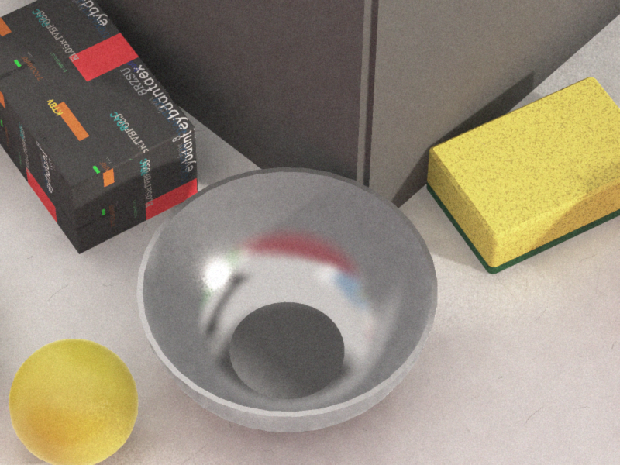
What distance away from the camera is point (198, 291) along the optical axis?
1313mm

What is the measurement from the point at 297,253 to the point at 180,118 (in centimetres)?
9.8

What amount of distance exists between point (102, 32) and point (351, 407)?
279 mm

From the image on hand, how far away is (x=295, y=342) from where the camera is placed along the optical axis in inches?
51.67

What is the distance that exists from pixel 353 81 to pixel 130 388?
7.66 inches

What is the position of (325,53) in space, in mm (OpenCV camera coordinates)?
(8, -92, 1251)

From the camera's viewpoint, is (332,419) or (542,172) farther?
(542,172)

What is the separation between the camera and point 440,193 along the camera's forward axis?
4.462 feet

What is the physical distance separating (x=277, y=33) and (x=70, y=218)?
159mm

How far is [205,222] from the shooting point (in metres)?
1.308

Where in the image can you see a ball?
[73, 402]

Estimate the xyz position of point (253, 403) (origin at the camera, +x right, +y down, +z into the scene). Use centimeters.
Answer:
(-3.0, 9.1, 128.8)

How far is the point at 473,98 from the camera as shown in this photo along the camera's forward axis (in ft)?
4.459

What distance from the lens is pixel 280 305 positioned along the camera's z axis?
1326 millimetres

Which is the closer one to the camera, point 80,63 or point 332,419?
point 332,419

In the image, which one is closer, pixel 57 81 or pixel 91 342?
pixel 91 342

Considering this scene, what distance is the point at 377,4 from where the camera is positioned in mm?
1198

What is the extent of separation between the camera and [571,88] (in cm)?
137.4
